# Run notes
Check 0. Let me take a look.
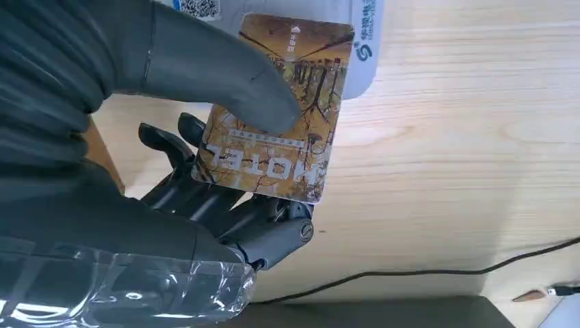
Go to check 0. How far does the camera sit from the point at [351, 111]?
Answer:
25.6 centimetres.
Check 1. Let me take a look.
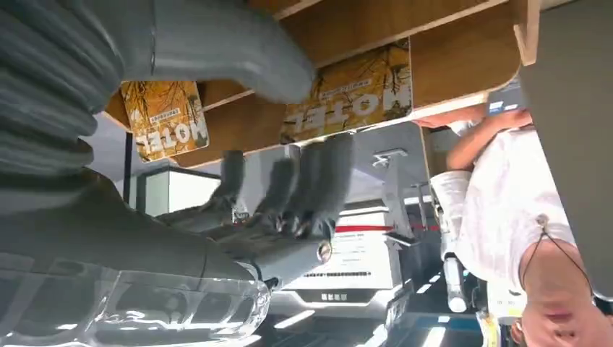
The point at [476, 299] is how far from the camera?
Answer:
166.8 centimetres.
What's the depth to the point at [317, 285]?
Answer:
690.6 centimetres.
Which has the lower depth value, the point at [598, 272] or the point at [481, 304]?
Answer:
The point at [598, 272].
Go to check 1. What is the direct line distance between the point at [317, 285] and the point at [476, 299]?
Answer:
556.9 centimetres.
